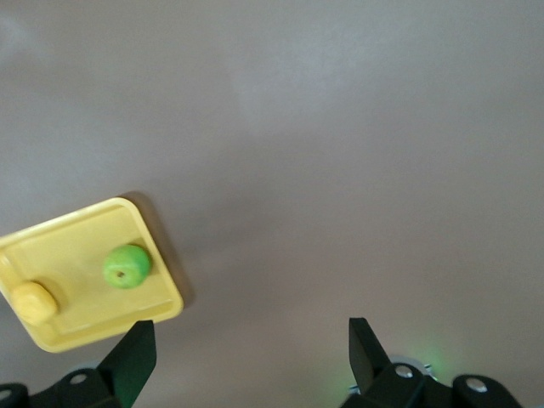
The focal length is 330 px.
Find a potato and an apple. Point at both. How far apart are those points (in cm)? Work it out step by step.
Potato: pixel (33, 302), depth ≈ 64.6 cm
Apple: pixel (127, 266), depth ≈ 59.0 cm
Offset in the image plane ≈ 22.7 cm
Depth offset = 64.6 - 59.0 = 5.6 cm
Total distance = √(offset in the image plane² + depth offset²) = √(22.7² + 5.6²) = 23.4 cm
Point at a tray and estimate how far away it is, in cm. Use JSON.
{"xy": [81, 242], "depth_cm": 64.6}
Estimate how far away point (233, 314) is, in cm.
69.5
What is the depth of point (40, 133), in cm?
58.7
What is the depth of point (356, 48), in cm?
53.8
